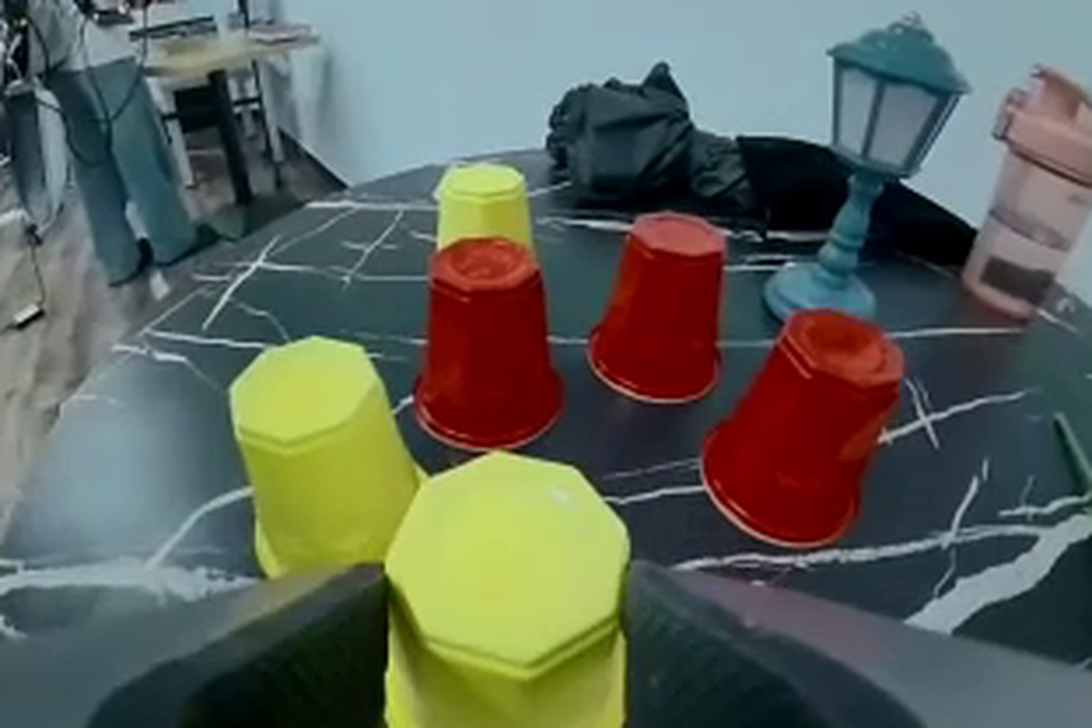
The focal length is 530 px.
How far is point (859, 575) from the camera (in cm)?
17.7
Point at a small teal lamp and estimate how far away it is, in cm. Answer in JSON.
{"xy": [901, 89], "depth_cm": 21.8}
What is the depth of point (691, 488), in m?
0.218
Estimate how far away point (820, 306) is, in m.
0.303
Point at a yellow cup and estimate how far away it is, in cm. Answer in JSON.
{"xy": [481, 201], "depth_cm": 28.7}
